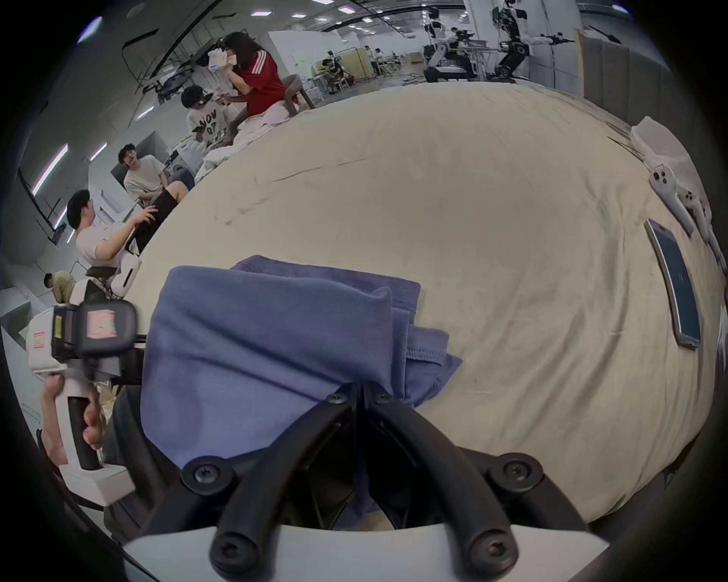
Prompt: From where the camera stands, is point column 314, row 360 or point column 350, row 175 closer?
Response: point column 314, row 360

Prompt: From where the camera stands, is point column 227, row 250 or point column 194, row 238 closer?
Response: point column 227, row 250

Prompt: From where the camera stands, is point column 272, row 185 or point column 461, row 276 closer?
Response: point column 461, row 276

Prompt: Does point column 243, row 336 sit beyond the 0.061 meters mark from the camera? Return a boolean.
Response: True

